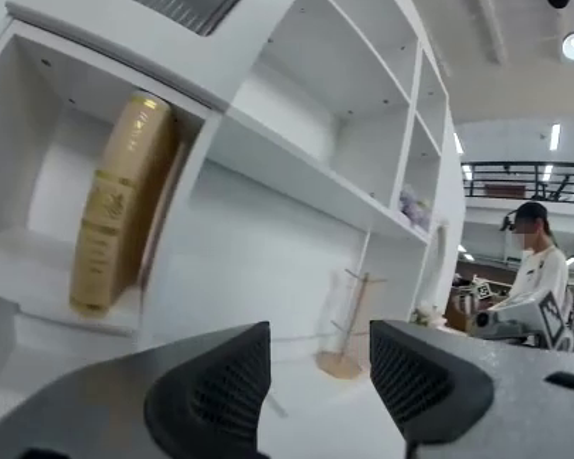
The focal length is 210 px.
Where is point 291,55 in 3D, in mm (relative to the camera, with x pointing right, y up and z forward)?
(-1, 430, 441)

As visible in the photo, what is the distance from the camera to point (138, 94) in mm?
176

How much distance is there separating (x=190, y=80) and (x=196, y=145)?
0.069 m

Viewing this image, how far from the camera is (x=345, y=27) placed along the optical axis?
0.318m

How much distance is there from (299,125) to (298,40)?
222mm

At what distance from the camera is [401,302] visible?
63.4 centimetres

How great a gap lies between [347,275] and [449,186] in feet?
4.462

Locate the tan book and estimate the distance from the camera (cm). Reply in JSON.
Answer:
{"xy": [119, 208], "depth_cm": 18.0}

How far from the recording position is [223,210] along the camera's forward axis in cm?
48.9

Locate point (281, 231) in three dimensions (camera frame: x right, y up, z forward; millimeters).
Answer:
(-16, -6, 586)

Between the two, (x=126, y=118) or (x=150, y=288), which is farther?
(x=150, y=288)

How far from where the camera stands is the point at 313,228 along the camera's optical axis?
25.62 inches

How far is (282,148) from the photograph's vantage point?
0.277m

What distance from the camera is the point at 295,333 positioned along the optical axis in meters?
0.660

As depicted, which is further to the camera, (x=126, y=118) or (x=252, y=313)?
(x=252, y=313)

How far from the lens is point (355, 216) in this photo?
22.48 inches

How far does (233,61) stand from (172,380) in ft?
0.917

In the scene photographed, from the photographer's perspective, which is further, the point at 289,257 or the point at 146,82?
the point at 289,257
